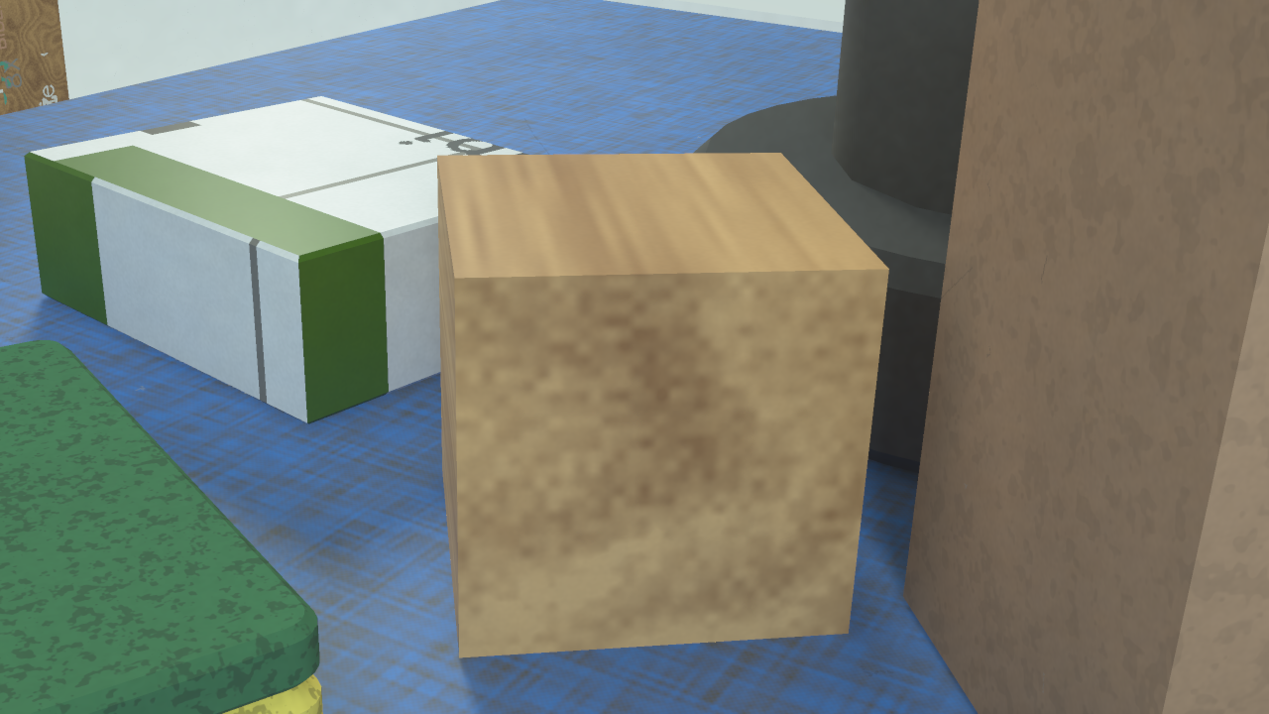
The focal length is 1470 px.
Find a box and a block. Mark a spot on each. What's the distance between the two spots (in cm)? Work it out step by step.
Box: at (258, 246), depth: about 23.3 cm
Block: at (650, 400), depth: about 17.1 cm
Difference in the image plane: about 6.6 cm
Depth difference = 23.3 - 17.1 = 6.2 cm
Distance = sqrt(difference in the image plane^2 + depth difference^2) = sqrt(6.6^2 + 6.2^2) = 9.1 cm
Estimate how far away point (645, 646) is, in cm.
18.5
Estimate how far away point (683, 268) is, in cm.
16.7
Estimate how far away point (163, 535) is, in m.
0.133
